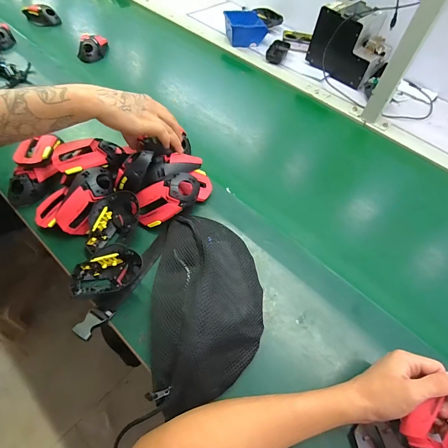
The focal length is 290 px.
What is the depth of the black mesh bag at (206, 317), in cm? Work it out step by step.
Edge pixels: (196, 215), (196, 407)
Physical size ≈ 27.7 cm
Apparent size = 407 − 215 = 192 px
Distance = focal length × physical size ÷ apparent size = 290 × 27.7 ÷ 192 = 41.8 cm
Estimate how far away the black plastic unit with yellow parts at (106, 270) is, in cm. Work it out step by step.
Edge pixels: (71, 292), (140, 255)
Physical size ≈ 12.0 cm
Apparent size = √((140 − 71)² + (292 − 255)²) = 78 px
Distance = focal length × physical size ÷ apparent size = 290 × 12.0 ÷ 78 = 44.6 cm
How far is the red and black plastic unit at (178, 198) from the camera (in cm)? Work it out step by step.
Edge pixels: (138, 221), (211, 182)
Physical size ≈ 14.5 cm
Apparent size = √((211 − 138)² + (221 − 182)²) = 83 px
Distance = focal length × physical size ÷ apparent size = 290 × 14.5 ÷ 83 = 50.7 cm
